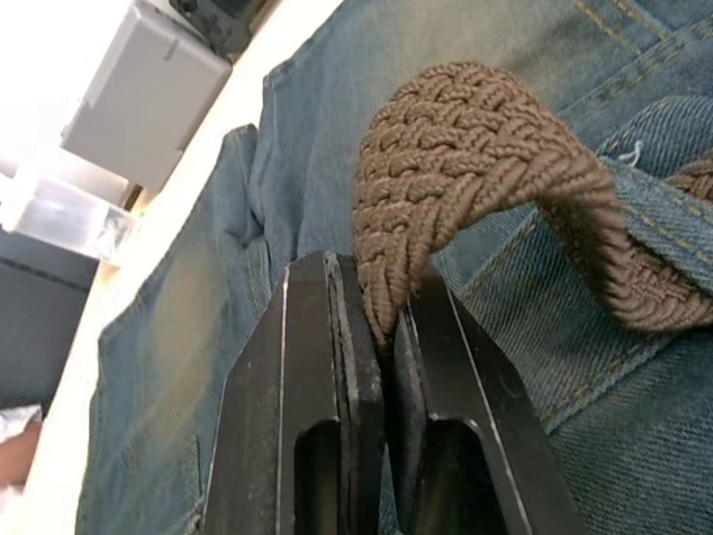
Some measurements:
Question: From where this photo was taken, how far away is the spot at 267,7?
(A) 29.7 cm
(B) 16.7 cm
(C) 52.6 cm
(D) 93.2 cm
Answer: C

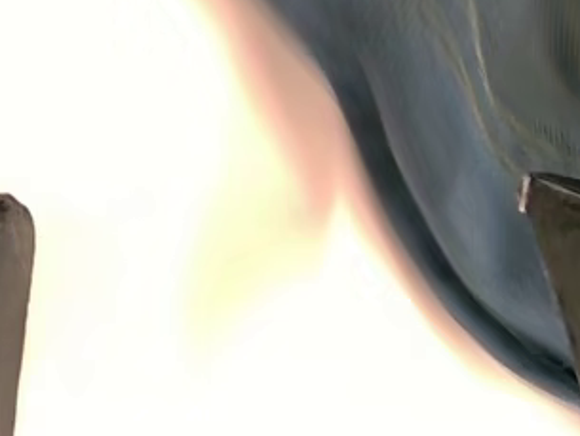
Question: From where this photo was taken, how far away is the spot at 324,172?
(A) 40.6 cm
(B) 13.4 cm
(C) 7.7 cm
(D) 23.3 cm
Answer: B

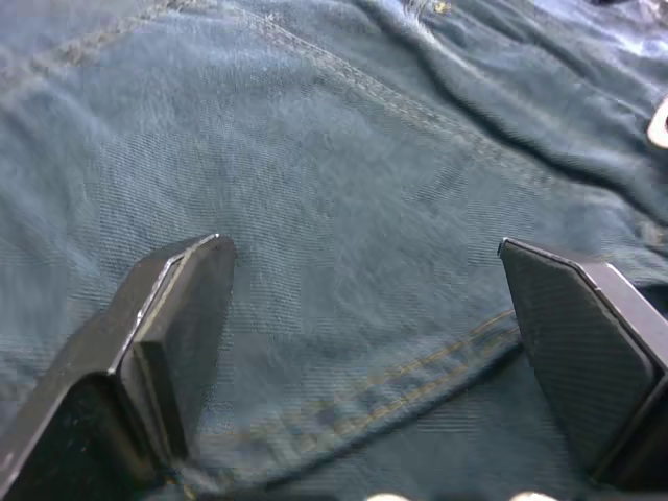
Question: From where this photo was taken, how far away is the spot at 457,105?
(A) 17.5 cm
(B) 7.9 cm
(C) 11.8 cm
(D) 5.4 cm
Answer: A

